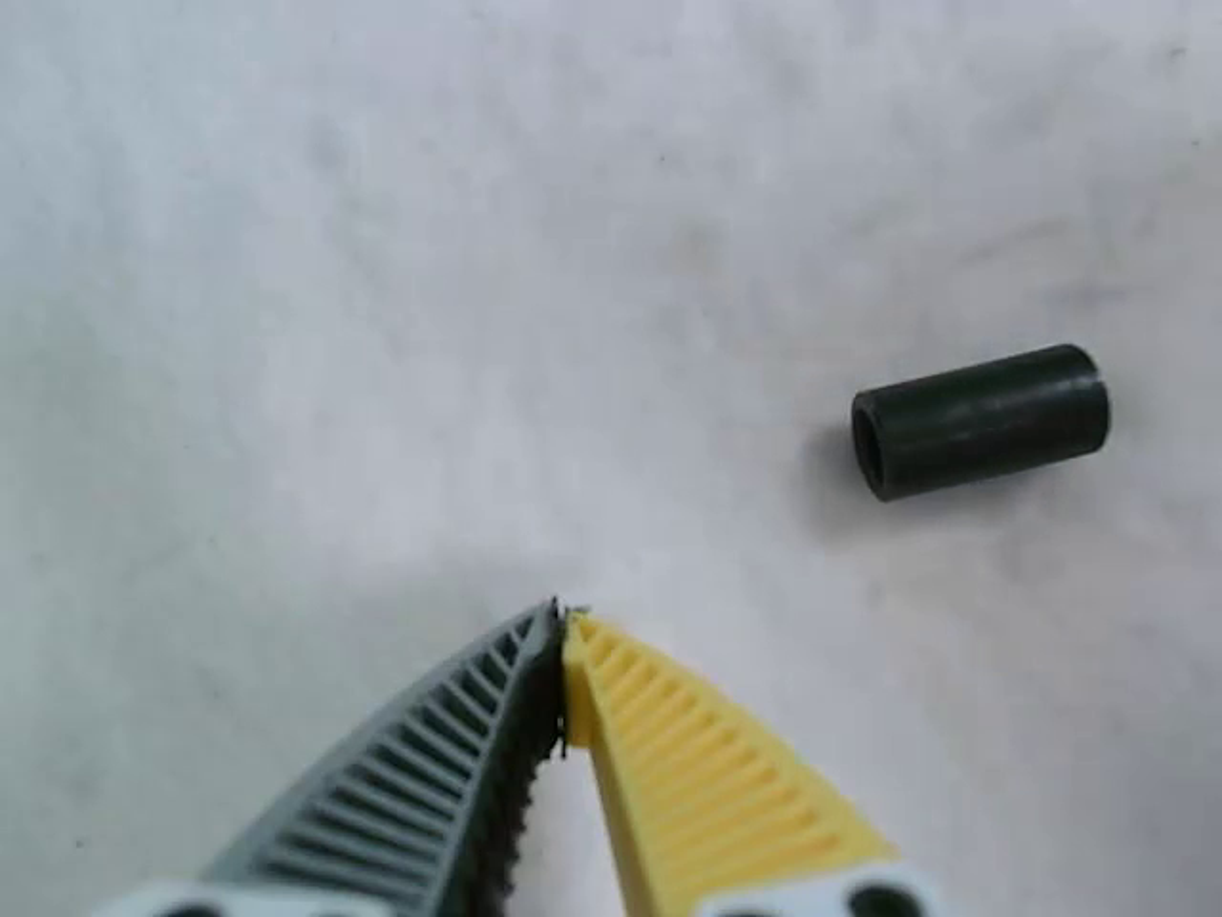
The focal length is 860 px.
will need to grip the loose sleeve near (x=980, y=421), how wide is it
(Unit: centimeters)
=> 1.7 cm
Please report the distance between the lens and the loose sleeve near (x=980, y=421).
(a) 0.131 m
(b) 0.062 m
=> (a) 0.131 m
